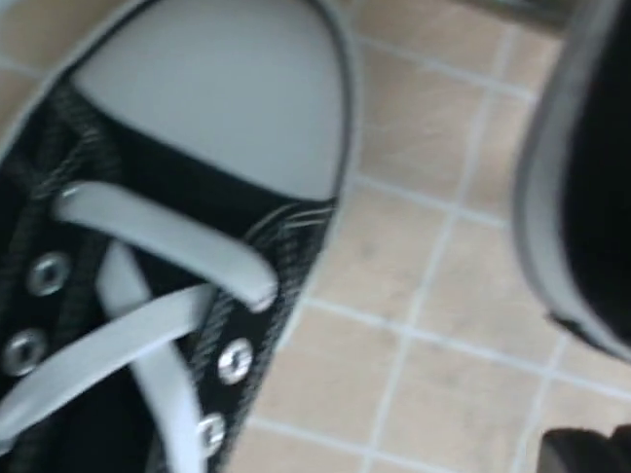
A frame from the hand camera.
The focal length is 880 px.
how far away is the laced shoe seen at (153, 315) from the surface at (330, 432)
In m, please. Return JSON.
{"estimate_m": 0.103}

is the laced shoe seen at (153, 315) further away than 0.1 meters from cam
Return JSON.
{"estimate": true}

Give the 3D distance separating the surface at (5, 194) and the surface at (72, 324). In m, please. Return JSON.
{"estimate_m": 0.035}

What's the range from the camera to the surface at (92, 130)? In m, please. Return JSON.
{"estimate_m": 0.202}

How far away does the surface at (259, 233) sit from the point where this was shot? In m, please. Return JSON.
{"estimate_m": 0.210}

Under 0.5 meters from the camera, the surface at (473, 272)? Return JSON.
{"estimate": true}

What is the true 3D distance from the surface at (259, 233) to the surface at (473, 272)? In m, please. Return JSON.
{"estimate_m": 0.099}

Need the closer of the surface at (330, 432) and the surface at (72, 324) to the camera. Return JSON.
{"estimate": "surface at (72, 324)"}

